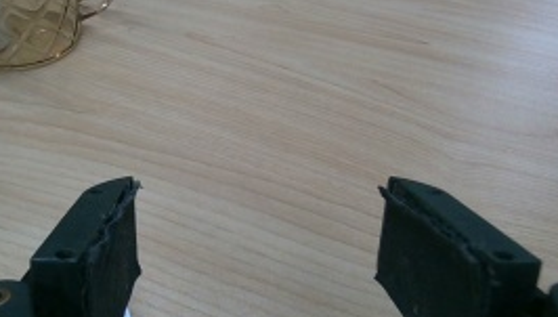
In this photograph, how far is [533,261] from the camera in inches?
2.84

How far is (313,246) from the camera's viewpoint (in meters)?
0.18

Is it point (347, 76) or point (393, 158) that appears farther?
point (347, 76)

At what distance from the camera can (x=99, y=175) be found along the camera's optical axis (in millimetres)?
194

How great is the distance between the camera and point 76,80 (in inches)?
9.47

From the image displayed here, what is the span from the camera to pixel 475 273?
0.244ft

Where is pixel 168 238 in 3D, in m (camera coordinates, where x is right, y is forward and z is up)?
(-0.044, 0.176, -0.032)

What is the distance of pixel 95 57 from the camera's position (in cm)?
25.7

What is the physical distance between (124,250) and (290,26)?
0.803ft

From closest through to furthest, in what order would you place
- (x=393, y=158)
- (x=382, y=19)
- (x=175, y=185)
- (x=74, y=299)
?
(x=74, y=299) < (x=175, y=185) < (x=393, y=158) < (x=382, y=19)

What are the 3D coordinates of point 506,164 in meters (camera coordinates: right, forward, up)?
(0.107, 0.232, -0.003)

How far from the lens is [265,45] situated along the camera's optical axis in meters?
0.29

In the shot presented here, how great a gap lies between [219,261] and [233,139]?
6.9cm

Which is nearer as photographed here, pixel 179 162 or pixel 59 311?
pixel 59 311

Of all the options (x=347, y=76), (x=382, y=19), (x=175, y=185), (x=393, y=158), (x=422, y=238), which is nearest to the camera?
(x=422, y=238)

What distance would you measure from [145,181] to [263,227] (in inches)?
2.20

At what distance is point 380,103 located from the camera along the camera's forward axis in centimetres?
25.5

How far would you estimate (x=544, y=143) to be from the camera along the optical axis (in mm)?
246

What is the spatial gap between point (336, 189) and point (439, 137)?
6.9 centimetres

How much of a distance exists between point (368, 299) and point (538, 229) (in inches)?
3.37

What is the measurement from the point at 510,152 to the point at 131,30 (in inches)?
8.83

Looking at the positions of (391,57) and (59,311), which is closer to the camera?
(59,311)

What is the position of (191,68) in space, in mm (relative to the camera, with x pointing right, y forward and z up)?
(-50, 260, 52)
